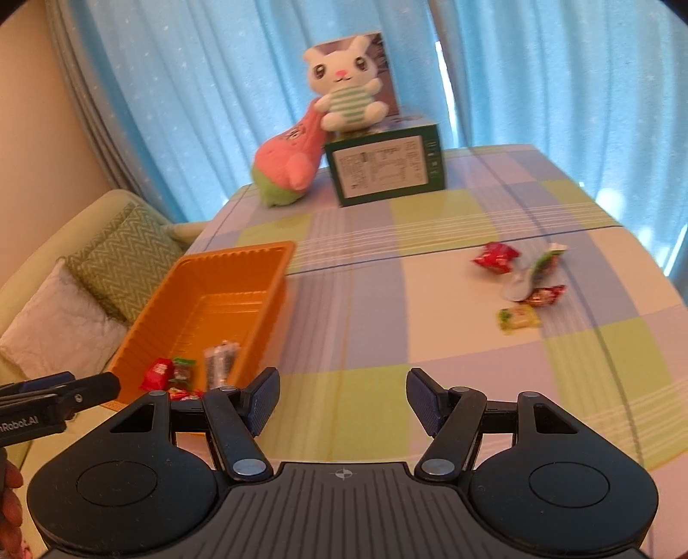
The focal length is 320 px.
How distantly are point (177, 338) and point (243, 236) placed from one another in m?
0.260

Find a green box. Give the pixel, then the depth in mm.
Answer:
(385, 170), 537 mm

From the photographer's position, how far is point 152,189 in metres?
1.256

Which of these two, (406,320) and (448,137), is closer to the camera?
(406,320)

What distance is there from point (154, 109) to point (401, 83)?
3.244ft

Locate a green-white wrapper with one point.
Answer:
(540,269)

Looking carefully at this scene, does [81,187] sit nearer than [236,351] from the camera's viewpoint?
No

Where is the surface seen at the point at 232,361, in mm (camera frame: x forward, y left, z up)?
(345, 125, -72)

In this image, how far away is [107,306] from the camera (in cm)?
100.1

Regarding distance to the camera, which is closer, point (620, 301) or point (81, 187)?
point (620, 301)

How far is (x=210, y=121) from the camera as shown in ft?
3.118

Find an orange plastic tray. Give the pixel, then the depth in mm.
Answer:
(224, 275), 463 mm

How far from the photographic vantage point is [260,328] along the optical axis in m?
0.324

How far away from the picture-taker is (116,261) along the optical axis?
97.5cm

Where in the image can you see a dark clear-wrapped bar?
(219,363)

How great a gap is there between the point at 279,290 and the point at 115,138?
137.2 cm

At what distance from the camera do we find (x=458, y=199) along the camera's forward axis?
51.9 cm

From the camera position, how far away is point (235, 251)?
0.442 meters

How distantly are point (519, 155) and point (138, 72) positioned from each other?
1.369 m

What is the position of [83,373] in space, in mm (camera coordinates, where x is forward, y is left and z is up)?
(845, 924, -266)

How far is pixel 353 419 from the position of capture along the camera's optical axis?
0.292 metres

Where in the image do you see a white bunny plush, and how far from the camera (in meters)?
(346,93), 0.474 meters

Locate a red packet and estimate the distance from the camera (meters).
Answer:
[495,257], 0.358 meters
